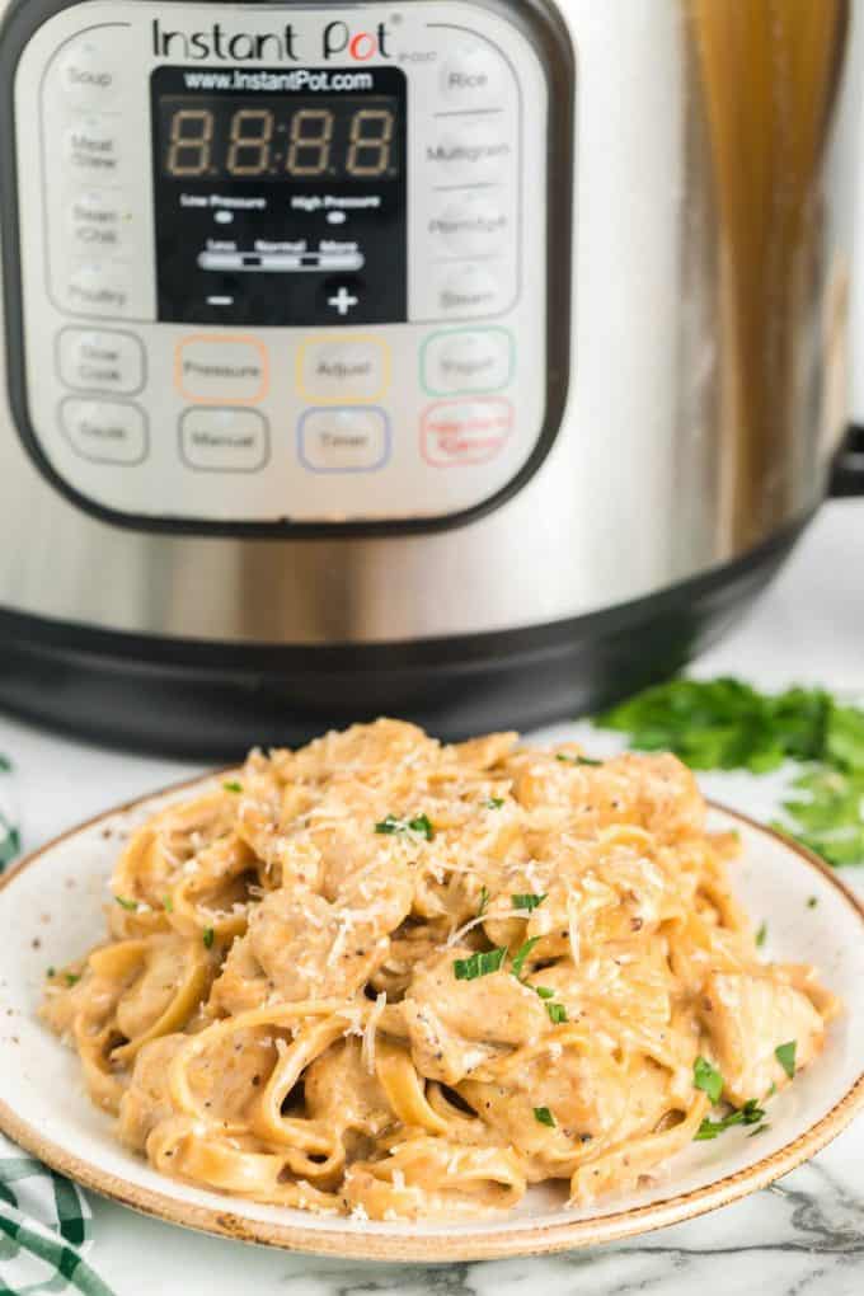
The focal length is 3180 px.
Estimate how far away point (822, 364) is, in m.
0.912
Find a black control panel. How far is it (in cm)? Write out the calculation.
Pixel: (280, 195)
Endpoints: (212, 70), (347, 322)
Size in pixels = √((347 - 212)² + (322 - 70)²) = 286 px
Actual size ≈ 7.1 cm
Depth = focal length · actual size / size in pixels = 3180 · 7.1 / 286 = 78.9 cm
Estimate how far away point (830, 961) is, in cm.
75.7
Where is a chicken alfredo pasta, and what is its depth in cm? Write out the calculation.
Pixel: (432, 980)
Endpoints: (50, 986), (807, 973)
Size in pixels = √((807 - 50)² + (986 - 973)²) = 757 px
Actual size ≈ 17.0 cm
Depth = focal length · actual size / size in pixels = 3180 · 17.0 / 757 = 71.4 cm
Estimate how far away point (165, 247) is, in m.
0.800
